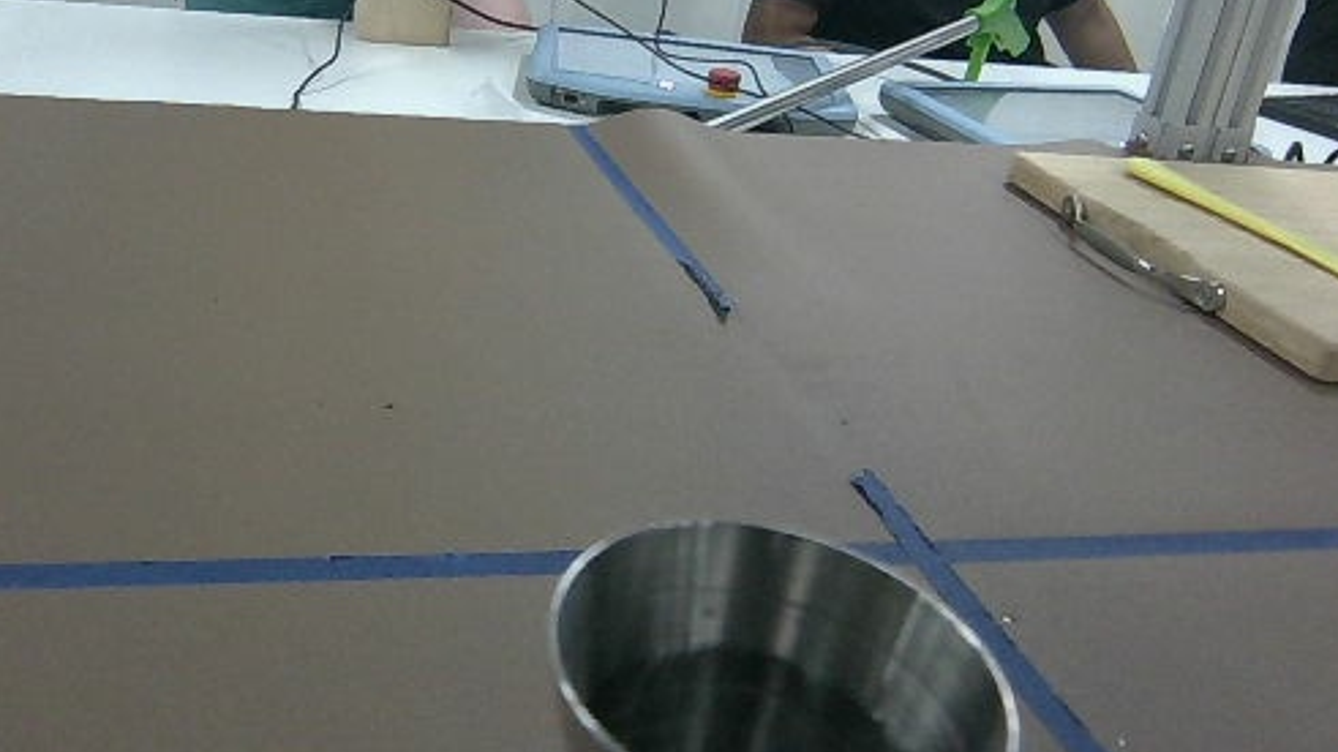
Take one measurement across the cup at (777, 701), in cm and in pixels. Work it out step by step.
Real span ≈ 4.7 cm
Opposite edges: (559, 701), (1012, 701)
Span in pixels = 1012 − 559 = 453 px
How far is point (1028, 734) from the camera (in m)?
0.299
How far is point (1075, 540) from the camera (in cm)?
37.9
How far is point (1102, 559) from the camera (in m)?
0.371
